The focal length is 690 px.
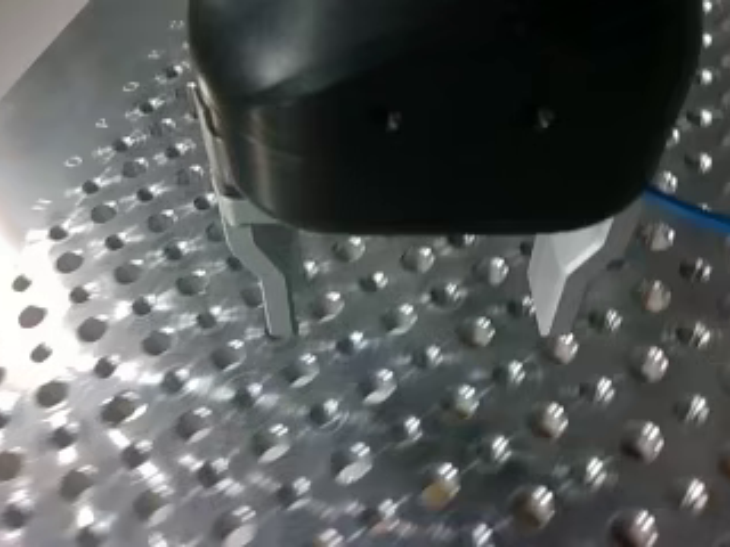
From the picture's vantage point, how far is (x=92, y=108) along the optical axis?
0.25m

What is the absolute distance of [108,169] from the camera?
0.757ft

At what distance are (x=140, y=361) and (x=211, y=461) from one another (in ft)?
0.12

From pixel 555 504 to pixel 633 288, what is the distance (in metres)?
0.06

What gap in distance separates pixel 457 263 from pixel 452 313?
0.02 metres

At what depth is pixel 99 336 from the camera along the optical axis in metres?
0.19

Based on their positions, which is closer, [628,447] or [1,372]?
[628,447]

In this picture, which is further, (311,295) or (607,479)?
(311,295)

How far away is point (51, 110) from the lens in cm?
25.5

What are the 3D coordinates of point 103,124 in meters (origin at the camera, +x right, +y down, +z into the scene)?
(-0.092, -0.053, 0.247)

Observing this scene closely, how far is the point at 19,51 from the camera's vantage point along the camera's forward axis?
28.4cm

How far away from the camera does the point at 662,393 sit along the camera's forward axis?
0.16m

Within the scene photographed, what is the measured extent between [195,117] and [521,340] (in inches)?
5.60

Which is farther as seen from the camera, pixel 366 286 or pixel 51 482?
pixel 366 286

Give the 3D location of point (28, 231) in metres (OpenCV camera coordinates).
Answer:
(-0.104, -0.013, 0.217)

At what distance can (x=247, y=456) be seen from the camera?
160 mm

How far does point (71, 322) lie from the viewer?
19.2 centimetres

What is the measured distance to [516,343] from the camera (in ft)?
0.56

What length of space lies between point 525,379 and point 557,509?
0.103 feet

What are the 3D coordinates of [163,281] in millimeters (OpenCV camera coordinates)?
(-57, 2, 197)
